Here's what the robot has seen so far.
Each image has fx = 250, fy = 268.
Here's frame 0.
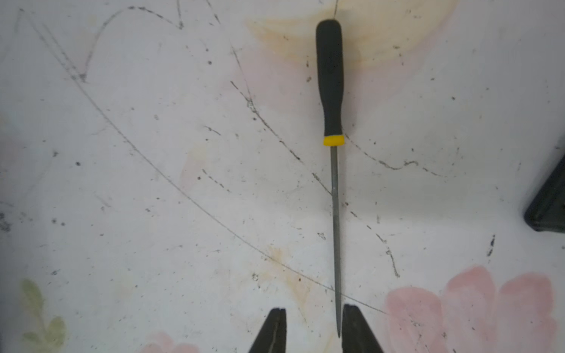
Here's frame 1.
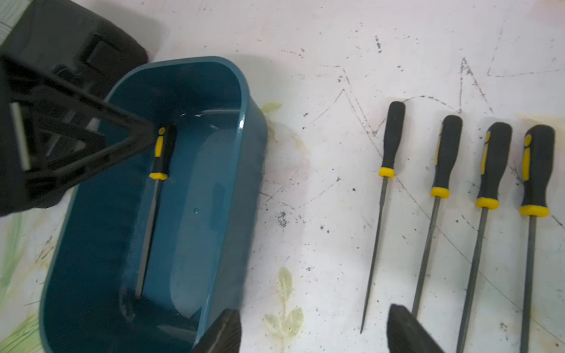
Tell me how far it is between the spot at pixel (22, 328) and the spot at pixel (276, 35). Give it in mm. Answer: Somewhere around 436 mm.
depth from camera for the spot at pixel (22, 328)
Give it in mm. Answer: The depth is 334 mm.
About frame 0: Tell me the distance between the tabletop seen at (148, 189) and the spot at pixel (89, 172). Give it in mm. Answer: Roughly 42 mm.
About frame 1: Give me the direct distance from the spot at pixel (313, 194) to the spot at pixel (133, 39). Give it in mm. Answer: The distance is about 303 mm.
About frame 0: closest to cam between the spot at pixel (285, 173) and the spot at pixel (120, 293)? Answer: Should be the spot at pixel (285, 173).
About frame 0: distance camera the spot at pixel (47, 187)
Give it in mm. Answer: I'd say 192 mm.
